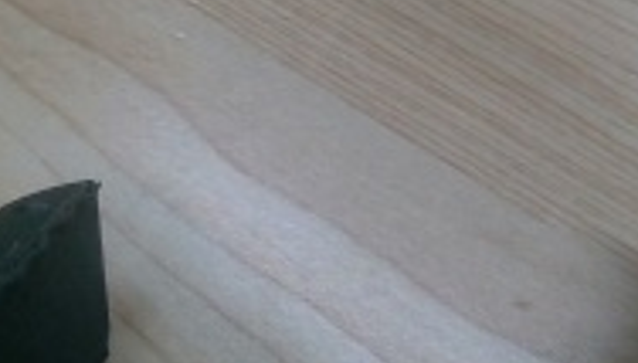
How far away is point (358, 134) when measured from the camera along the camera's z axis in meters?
0.120

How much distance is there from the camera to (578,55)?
0.413ft

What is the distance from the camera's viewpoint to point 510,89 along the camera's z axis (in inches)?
4.85

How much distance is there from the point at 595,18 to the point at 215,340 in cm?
8.5

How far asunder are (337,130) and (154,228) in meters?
0.033

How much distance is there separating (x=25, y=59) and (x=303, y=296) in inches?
2.58

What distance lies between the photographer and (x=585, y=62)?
0.410ft

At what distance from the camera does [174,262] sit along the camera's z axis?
0.364 ft

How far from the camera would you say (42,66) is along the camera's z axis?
128 millimetres

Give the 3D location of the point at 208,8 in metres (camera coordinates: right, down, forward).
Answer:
(-0.020, -0.031, 0.133)

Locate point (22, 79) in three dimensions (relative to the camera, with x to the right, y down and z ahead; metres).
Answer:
(-0.051, -0.018, 0.127)

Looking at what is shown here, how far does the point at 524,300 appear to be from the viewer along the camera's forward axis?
0.106m

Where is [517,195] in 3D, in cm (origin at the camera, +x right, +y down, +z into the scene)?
(3.1, 0.2, 11.4)

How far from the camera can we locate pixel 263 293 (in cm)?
10.8

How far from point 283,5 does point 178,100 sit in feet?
0.086

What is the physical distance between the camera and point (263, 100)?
0.124 metres

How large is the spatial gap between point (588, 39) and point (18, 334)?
0.103 meters
